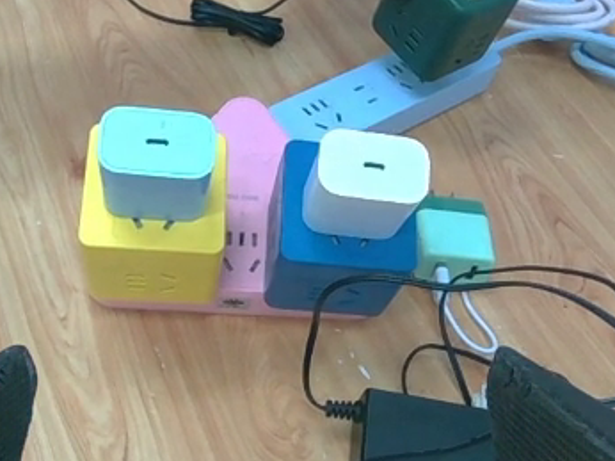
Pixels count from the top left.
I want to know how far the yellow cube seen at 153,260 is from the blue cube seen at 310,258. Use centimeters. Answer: 6.5cm
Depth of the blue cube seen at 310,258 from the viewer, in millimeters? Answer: 318mm
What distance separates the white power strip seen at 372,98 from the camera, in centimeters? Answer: 46.8cm
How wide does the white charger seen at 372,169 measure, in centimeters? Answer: 4.5cm
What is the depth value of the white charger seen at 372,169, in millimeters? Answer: 288mm
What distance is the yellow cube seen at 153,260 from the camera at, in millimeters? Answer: 316mm
